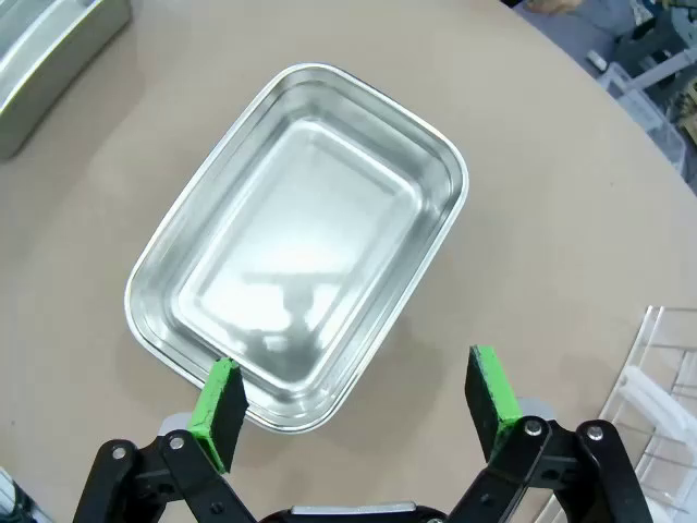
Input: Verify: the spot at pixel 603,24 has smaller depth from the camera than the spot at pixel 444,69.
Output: No
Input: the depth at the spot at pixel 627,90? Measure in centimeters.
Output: About 129.3 centimetres
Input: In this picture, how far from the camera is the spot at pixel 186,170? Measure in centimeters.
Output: About 24.6 centimetres
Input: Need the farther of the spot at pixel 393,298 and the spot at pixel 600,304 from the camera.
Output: The spot at pixel 600,304
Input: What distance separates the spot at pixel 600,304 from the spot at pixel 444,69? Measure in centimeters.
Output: About 22.8 centimetres
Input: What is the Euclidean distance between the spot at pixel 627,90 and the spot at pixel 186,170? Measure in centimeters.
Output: About 183.4 centimetres
